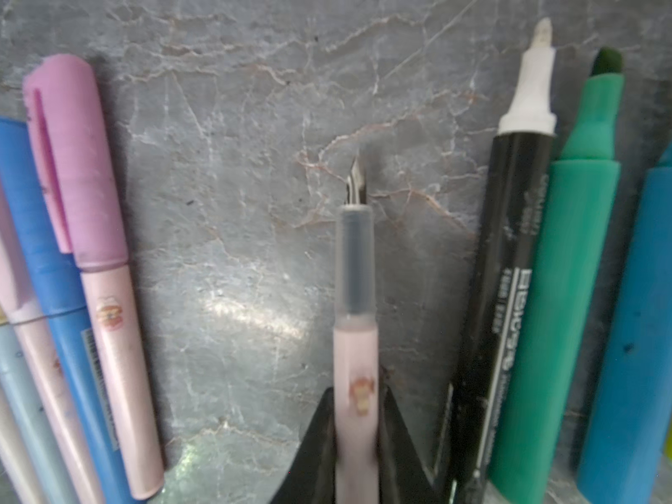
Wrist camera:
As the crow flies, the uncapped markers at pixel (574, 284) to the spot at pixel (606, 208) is 1.9 cm.
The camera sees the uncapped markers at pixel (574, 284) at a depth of 6.8 cm.
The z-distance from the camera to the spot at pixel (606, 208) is 6.5 cm.
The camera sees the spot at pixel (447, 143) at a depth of 8.1 cm.
